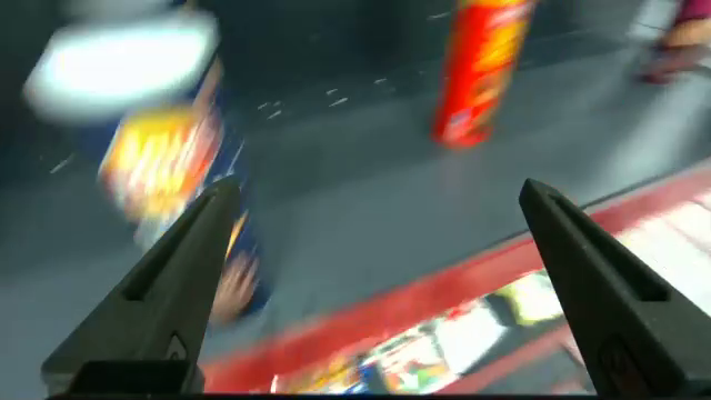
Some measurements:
Measured from the camera, the farther of the point at x=596, y=182 and the blue can at pixel x=156, y=167 is the point at x=596, y=182.
The camera is separated from the point at x=360, y=203 by 381 millimeters.
Straight-line distance, the blue can at pixel x=156, y=167 to the point at x=96, y=213: 257 millimeters.
In camera coordinates, the point at x=23, y=188 has a depth of 396 millimeters.
The point at x=203, y=279 appears at a camera distance of 95 millimeters.
The point at x=212, y=138 appears at a camera distance of 183 millimeters.
